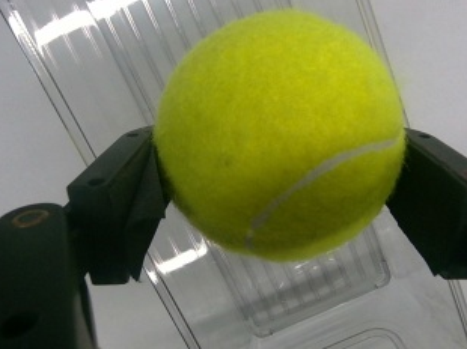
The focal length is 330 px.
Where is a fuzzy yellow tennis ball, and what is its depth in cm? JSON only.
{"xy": [279, 131], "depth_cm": 5.8}
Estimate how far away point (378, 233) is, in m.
0.20
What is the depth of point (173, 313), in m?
0.20
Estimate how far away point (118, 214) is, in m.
0.07
